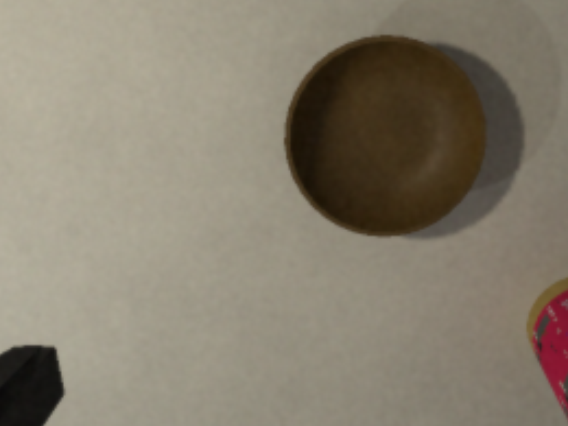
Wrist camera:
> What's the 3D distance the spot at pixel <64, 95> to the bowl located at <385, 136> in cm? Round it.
roughly 18 cm
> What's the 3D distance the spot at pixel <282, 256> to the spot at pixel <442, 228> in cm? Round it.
roughly 10 cm
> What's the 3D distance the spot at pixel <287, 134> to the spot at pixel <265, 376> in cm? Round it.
roughly 17 cm
